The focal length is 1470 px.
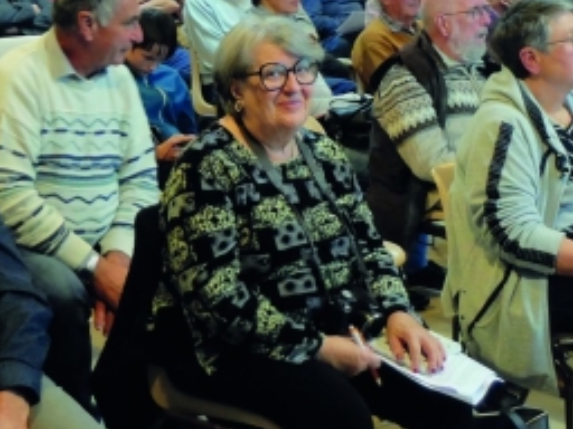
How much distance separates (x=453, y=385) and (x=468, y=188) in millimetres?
675

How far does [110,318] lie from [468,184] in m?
0.86

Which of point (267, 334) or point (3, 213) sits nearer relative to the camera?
point (267, 334)

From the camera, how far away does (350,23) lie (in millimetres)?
6764

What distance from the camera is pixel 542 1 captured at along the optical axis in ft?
10.8

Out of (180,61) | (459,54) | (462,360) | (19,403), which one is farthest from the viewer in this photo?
(180,61)

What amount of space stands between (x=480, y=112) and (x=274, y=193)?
69 centimetres

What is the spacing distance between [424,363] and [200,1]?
9.34 ft

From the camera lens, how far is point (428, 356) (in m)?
2.75

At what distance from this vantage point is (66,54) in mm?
3298

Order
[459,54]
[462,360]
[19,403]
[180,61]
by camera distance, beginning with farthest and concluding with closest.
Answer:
1. [180,61]
2. [459,54]
3. [462,360]
4. [19,403]

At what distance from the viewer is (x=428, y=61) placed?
4.19 meters

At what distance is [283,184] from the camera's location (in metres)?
2.79

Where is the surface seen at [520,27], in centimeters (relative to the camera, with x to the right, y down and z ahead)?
(51, -41, 326)

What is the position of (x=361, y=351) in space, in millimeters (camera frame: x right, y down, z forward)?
(139, 255, 2727)

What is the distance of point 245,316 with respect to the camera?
2.65 metres

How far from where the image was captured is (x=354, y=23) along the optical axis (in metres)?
6.74

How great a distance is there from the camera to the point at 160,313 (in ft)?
9.19

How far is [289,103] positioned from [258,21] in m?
0.20

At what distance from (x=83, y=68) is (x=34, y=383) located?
1093mm

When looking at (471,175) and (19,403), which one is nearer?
(19,403)

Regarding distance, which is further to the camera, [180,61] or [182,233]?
[180,61]

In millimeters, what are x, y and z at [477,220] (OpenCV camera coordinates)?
(415, 12, 3207)
